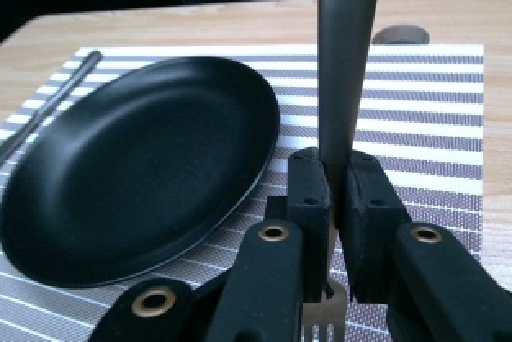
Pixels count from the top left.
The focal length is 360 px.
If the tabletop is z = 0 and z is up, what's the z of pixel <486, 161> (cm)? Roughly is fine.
0
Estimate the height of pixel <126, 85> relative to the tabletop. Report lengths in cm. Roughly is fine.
2
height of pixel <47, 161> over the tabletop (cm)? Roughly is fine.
2
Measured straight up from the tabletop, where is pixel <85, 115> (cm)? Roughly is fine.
2
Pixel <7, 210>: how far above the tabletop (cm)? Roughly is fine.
3
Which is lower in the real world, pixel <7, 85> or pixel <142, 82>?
pixel <7, 85>
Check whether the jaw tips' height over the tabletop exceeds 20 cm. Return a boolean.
False.
